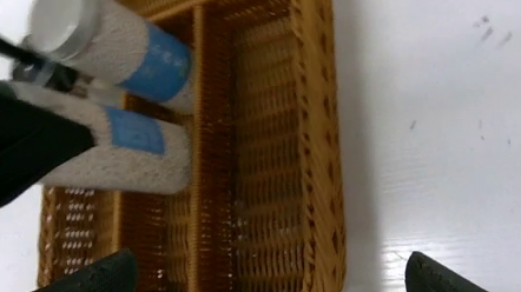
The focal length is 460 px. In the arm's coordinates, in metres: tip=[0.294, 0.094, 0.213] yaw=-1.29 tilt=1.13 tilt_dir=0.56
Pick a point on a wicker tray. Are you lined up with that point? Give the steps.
Wicker tray: at (242, 253)
Where the gripper would land if lowered straight down: (428, 275)
Offset right in the image ≈ -0.149 m
Offset up in the image ≈ 0.019 m
Image right, in the arm's axes = (cos(yaw), sin(yaw)) = (cos(-1.29), sin(-1.29)) = (0.277, -0.961)
Image up, in the arm's axes = (-sin(yaw), cos(yaw)) = (0.961, 0.277)
Move = offset right × image right + offset up × image up = -0.149 × (0.277, -0.961) + 0.019 × (0.961, 0.277) = (-0.023, 0.148) m
New position = tip + move = (0.294, 0.094) + (-0.023, 0.148) = (0.271, 0.242) m
Length of the move = √((-0.023)² + 0.148²) = 0.150 m
Lined up (within 0.02 m)? 0.150 ≥ 0.02, so no
